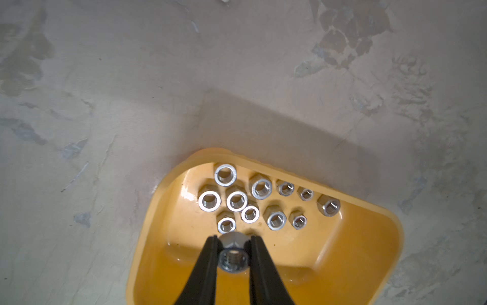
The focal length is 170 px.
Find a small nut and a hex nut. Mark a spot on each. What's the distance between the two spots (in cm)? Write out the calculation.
Small nut: pixel (328, 203), depth ≈ 21.3 cm
Hex nut: pixel (237, 199), depth ≈ 19.5 cm
Difference in the image plane ≈ 11.5 cm
Depth difference = 21.3 − 19.5 = 1.8 cm
Distance = √(difference in the image plane² + depth difference²) = √(11.5² + 1.8²) = 11.6 cm
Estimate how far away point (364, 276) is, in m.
0.199
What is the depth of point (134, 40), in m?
0.148
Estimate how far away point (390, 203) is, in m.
0.240
